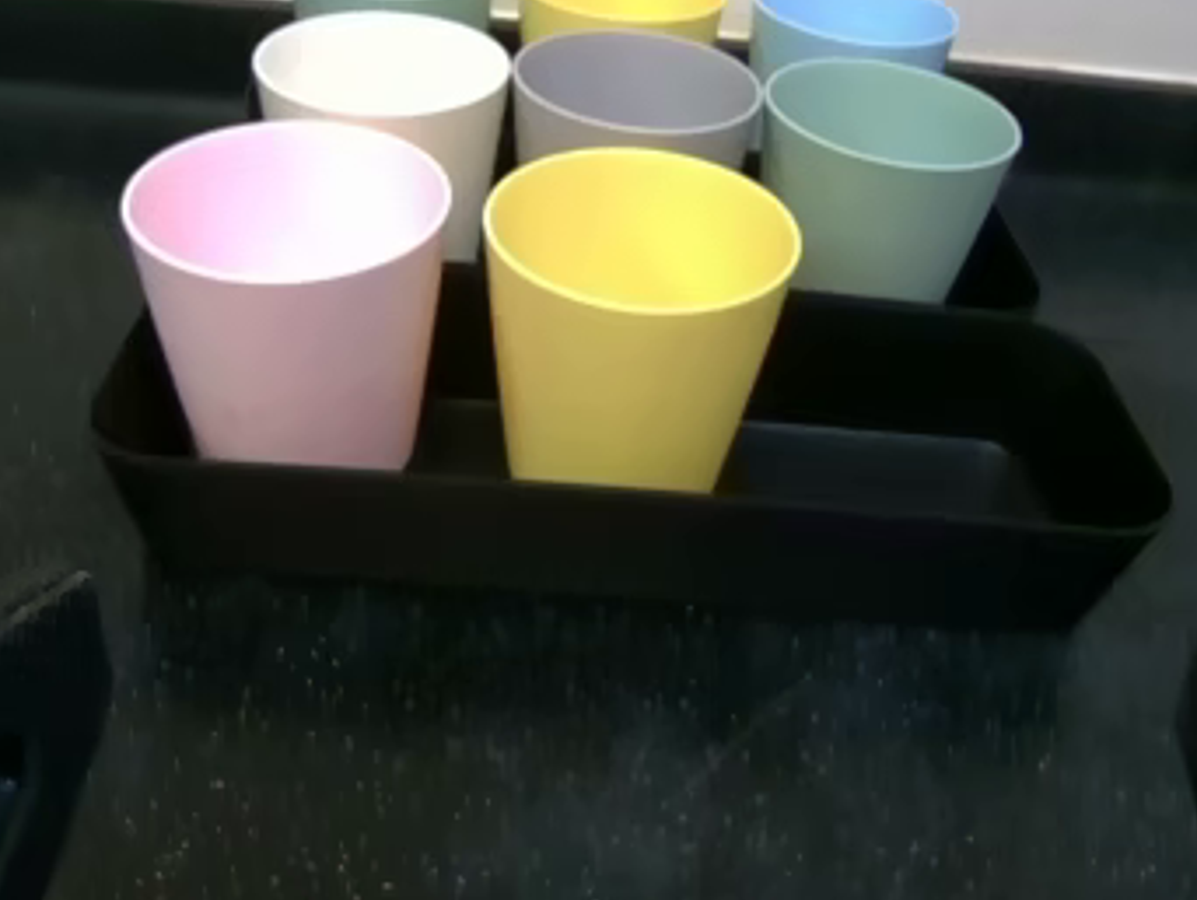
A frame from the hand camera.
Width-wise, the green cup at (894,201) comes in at 6 cm.
